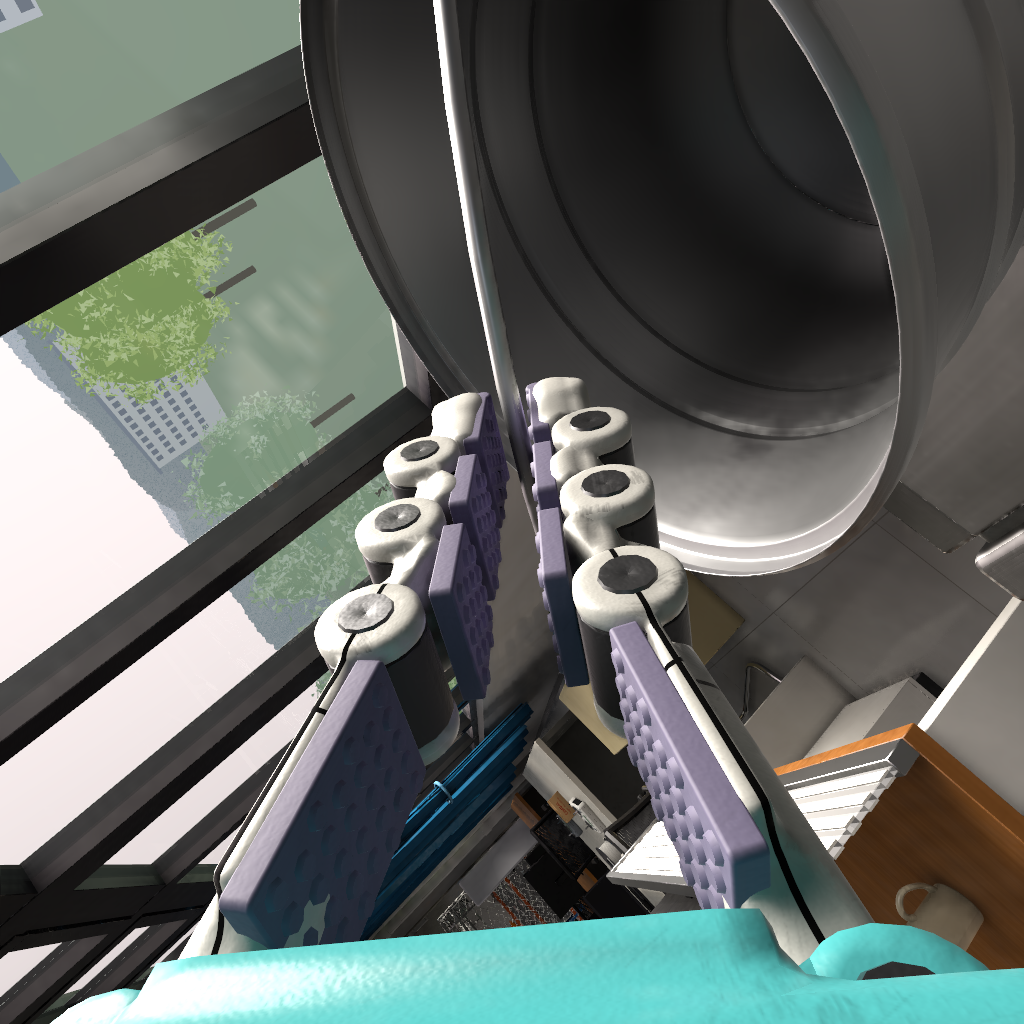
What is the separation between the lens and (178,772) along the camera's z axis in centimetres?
148.7

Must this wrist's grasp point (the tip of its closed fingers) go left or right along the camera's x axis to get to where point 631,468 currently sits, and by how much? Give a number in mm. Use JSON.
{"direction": "right", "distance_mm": 18}

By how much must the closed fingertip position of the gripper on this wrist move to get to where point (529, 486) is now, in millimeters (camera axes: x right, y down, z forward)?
(3, 4, 8)

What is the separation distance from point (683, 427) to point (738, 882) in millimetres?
335

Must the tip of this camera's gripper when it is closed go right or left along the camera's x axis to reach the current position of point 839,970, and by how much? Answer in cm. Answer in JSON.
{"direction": "right", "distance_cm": 2.2}

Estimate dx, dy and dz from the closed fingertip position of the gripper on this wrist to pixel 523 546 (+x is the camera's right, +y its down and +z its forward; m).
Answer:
(0.032, 0.108, 1.892)

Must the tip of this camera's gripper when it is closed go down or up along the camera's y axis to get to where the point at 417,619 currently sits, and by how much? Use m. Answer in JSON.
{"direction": "down", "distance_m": 0.023}

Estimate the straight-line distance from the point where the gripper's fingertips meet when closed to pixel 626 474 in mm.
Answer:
39

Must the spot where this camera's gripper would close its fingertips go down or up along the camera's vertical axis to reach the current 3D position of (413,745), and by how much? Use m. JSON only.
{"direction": "down", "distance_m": 0.041}

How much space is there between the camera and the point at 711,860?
6.3 centimetres

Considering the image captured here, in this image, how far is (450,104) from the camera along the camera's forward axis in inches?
5.21

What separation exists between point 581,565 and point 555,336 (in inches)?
12.94

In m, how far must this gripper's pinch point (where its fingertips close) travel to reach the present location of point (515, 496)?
1.539

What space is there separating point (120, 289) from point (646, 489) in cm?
3157.8

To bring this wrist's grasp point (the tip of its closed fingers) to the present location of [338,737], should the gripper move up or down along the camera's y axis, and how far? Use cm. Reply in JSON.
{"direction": "down", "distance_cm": 3.4}

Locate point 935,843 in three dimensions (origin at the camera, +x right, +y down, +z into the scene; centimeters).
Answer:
(64.3, 50.3, 108.3)

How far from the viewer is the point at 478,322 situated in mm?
397

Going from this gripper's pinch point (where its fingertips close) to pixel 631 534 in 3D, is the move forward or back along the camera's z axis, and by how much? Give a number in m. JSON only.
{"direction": "back", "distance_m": 0.040}

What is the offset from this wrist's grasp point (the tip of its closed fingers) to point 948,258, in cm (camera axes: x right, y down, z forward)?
(11.1, -5.6, 3.4)

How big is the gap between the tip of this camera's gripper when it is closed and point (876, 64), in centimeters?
11.9
